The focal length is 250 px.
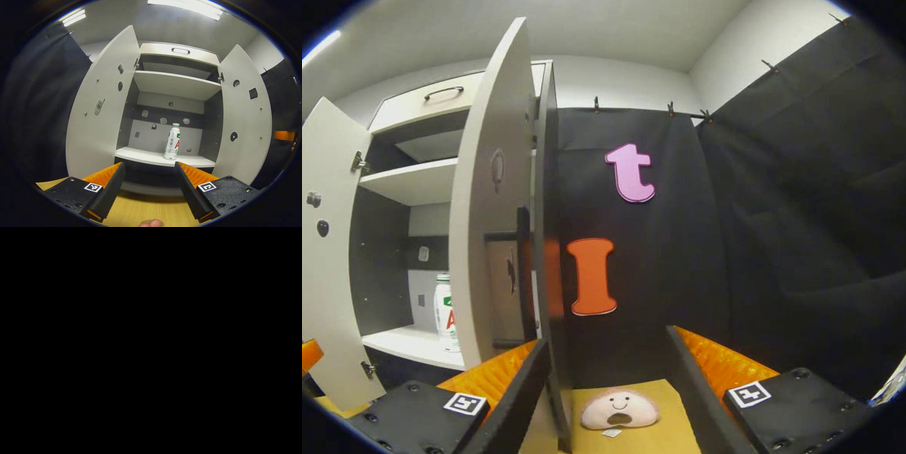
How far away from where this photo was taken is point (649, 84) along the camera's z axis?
5.119 ft

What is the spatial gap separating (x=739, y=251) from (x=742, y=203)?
20.6 centimetres

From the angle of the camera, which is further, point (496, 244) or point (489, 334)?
point (496, 244)

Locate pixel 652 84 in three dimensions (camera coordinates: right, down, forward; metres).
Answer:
(0.374, -1.236, 1.566)

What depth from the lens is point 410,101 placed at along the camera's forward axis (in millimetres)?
415

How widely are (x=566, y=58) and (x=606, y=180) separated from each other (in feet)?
5.007

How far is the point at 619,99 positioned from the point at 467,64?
55.31 inches

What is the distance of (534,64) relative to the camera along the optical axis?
463 millimetres

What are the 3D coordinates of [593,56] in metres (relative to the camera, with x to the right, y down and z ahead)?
(-0.075, -1.603, 1.593)

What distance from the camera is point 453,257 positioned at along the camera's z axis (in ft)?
0.472

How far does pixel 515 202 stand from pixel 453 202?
138 millimetres

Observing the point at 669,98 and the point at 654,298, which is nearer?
the point at 654,298

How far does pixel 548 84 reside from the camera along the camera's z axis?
42.9 centimetres

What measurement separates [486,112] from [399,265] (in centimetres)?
71.5

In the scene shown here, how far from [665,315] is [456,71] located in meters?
2.426

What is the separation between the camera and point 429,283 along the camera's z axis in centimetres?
61.7

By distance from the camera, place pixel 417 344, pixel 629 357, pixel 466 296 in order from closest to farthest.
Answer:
pixel 466 296 → pixel 417 344 → pixel 629 357

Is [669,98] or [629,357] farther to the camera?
[669,98]

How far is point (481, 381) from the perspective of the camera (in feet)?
0.266

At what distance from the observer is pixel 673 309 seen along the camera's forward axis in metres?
0.818

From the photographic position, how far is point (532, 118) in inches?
15.63

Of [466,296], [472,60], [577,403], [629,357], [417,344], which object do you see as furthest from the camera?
[472,60]

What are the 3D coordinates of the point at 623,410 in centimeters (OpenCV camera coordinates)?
(5.6, 54.7, 48.1)
